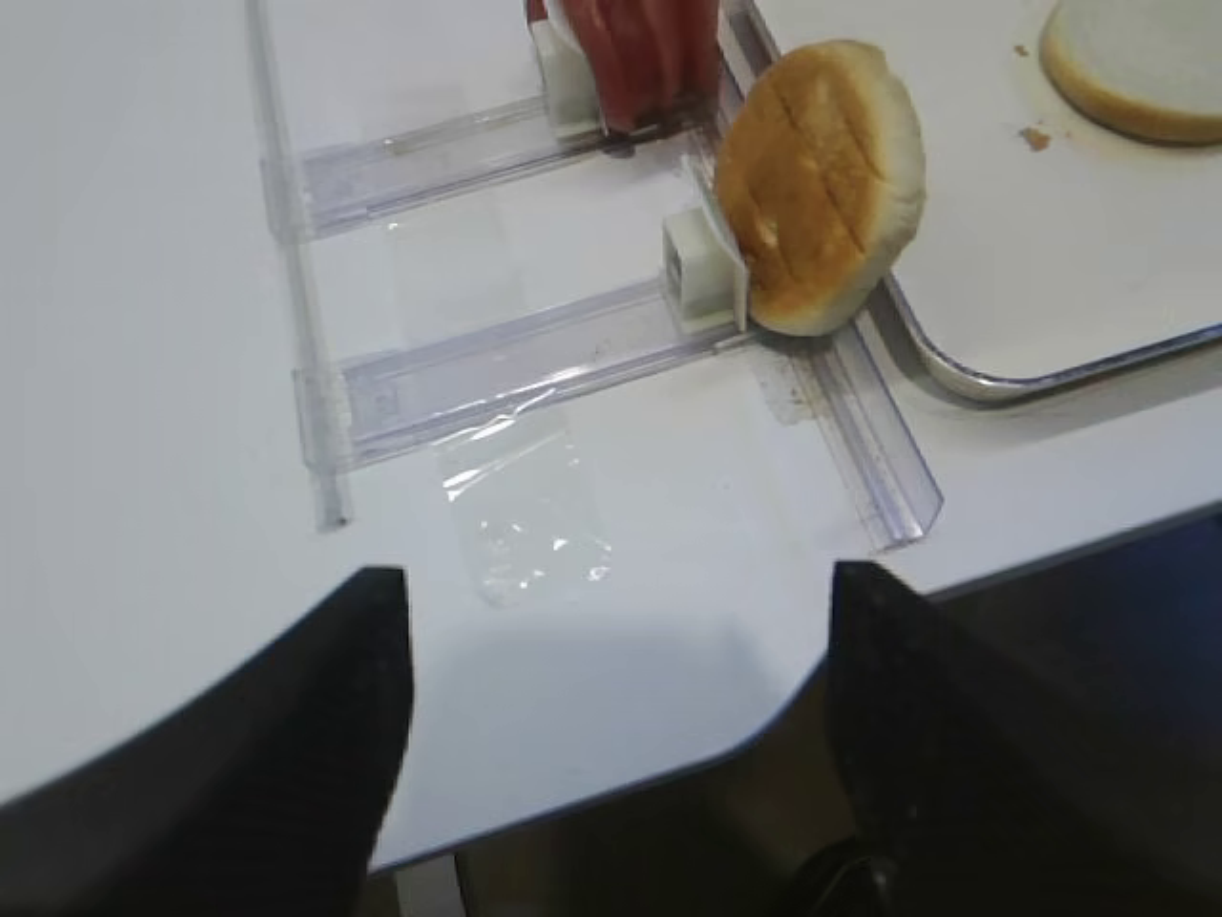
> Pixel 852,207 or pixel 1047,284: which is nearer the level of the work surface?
pixel 1047,284
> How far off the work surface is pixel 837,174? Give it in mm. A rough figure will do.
67
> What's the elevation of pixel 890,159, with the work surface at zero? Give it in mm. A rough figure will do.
79
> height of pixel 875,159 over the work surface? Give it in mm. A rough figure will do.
78
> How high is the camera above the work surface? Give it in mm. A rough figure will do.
279
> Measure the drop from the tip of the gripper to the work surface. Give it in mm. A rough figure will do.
159
